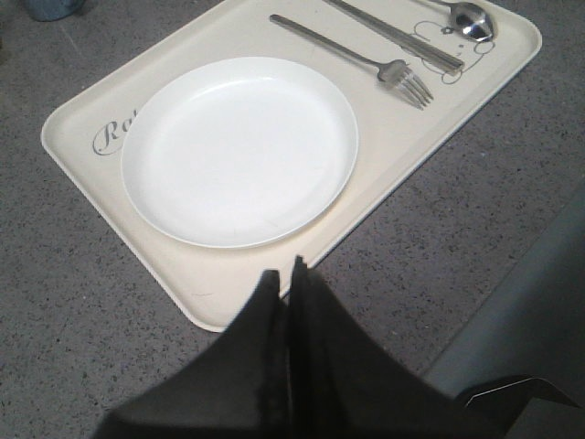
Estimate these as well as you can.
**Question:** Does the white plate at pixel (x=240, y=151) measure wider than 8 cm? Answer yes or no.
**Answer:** yes

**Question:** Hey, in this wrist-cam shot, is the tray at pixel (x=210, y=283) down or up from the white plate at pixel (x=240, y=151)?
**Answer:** down

